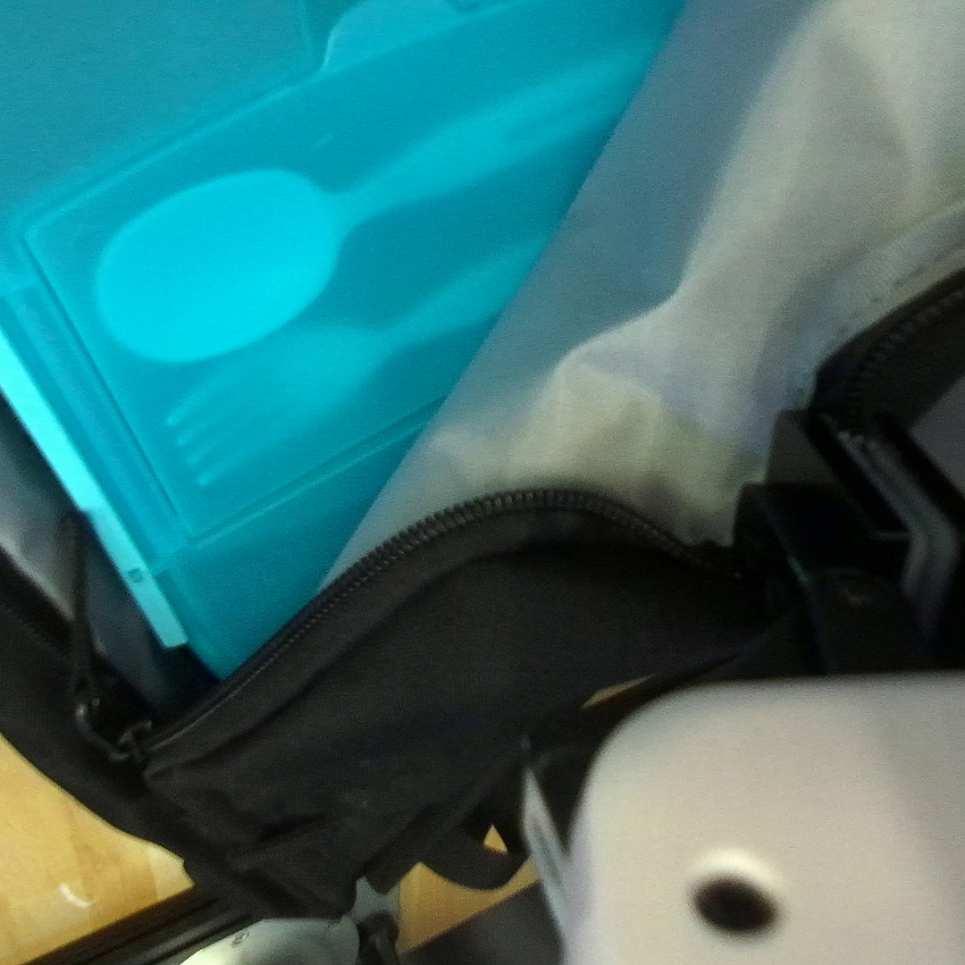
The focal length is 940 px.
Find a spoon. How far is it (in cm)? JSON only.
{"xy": [215, 267], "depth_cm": 19.3}
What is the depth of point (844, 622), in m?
0.114
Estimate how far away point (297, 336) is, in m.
0.210
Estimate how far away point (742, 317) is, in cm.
17.0
